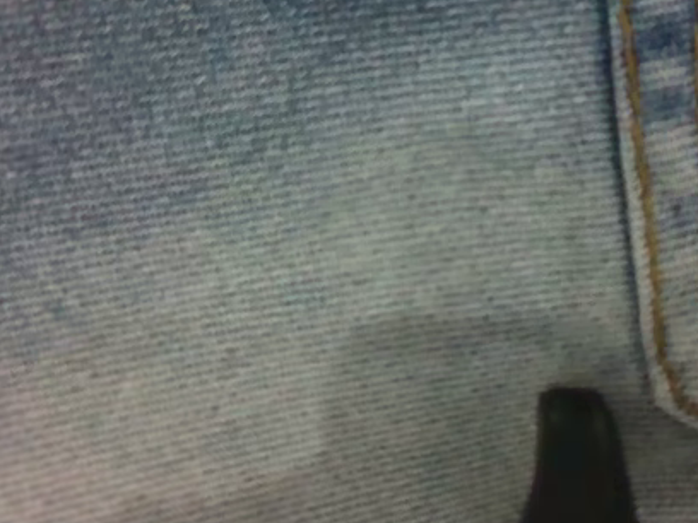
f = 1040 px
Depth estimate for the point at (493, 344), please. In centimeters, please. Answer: I'd estimate 12.0 centimeters.
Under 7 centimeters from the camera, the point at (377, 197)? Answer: no
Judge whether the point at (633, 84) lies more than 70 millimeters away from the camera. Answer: yes
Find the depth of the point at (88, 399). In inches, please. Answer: 4.8 inches.
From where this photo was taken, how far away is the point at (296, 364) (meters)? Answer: I'd say 0.121 meters.
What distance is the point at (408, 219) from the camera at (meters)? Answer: Approximately 0.117 meters.
